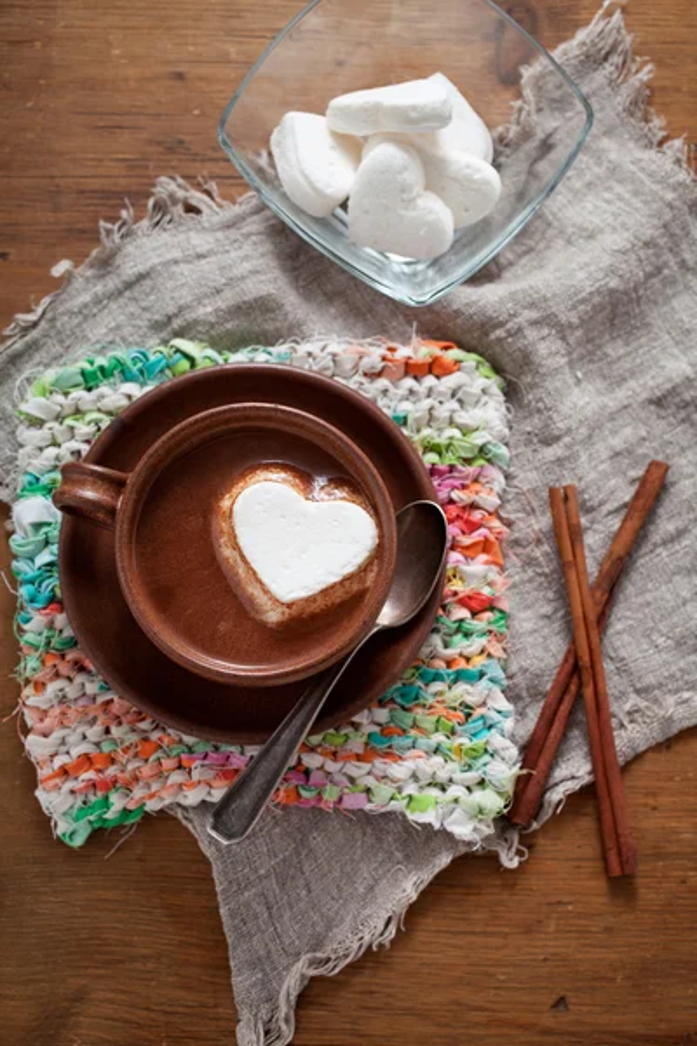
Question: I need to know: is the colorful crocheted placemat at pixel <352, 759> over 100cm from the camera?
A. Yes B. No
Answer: B

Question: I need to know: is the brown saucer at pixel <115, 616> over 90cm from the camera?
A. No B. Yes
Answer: A

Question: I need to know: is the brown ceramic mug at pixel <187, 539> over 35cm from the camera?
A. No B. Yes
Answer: B

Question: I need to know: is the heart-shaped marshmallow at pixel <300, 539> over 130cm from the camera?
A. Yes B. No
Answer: B

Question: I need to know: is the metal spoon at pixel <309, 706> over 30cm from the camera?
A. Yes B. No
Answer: A

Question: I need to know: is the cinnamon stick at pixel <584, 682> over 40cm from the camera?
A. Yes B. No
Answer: A

